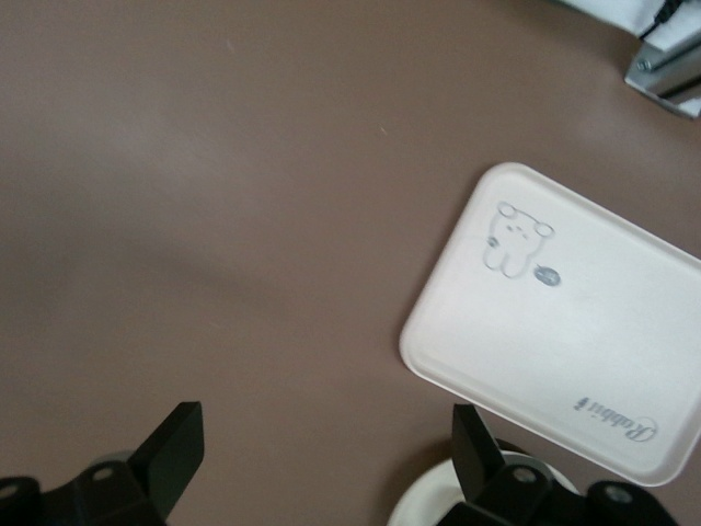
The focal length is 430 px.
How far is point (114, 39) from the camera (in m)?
0.386
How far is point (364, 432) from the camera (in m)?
0.412
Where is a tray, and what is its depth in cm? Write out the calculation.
Pixel: (570, 341)
Edge pixels: (528, 428), (630, 223)
Apparent size = √((630 - 528)² + (428 - 223)²) = 229 px
Actual size ≈ 22.3 cm
Depth = focal length · actual size / apparent size = 430 · 22.3 / 229 = 41.9 cm
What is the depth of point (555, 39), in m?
0.401
